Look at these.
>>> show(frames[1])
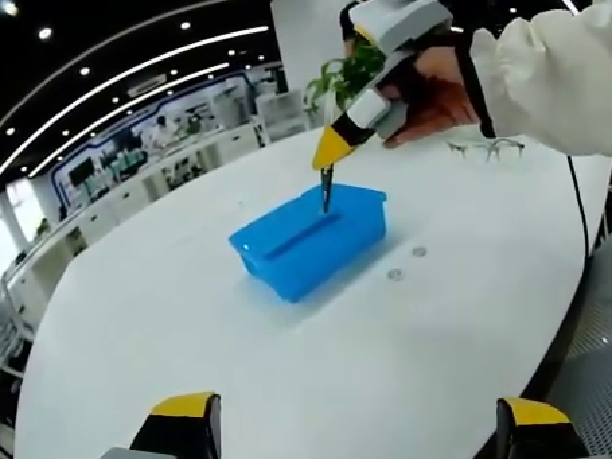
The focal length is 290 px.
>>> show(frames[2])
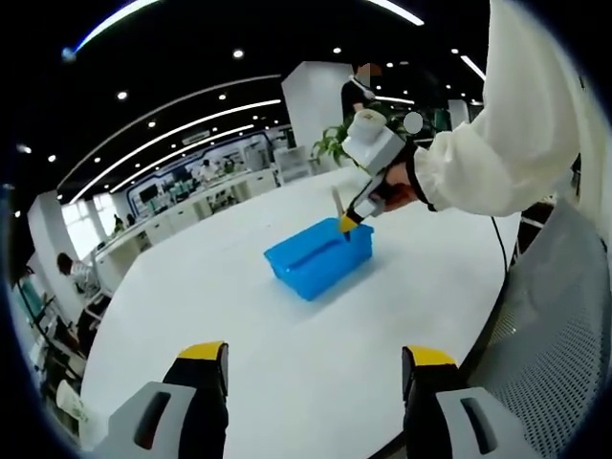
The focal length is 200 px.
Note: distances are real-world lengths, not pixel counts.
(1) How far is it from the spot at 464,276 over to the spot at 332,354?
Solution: Around 23.3 cm.
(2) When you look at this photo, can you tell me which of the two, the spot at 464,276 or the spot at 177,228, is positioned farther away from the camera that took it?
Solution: The spot at 177,228.
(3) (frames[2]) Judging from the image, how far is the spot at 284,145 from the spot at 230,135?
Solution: Around 161.6 cm.
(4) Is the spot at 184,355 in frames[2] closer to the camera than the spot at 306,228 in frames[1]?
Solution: Yes.
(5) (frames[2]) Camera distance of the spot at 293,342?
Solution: Around 23.7 cm.
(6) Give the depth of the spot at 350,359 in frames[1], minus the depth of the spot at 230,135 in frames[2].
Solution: -435.6 cm.
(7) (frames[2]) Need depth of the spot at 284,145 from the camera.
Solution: Around 517.7 cm.
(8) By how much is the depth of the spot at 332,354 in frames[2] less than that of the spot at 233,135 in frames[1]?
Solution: 236.4 cm.
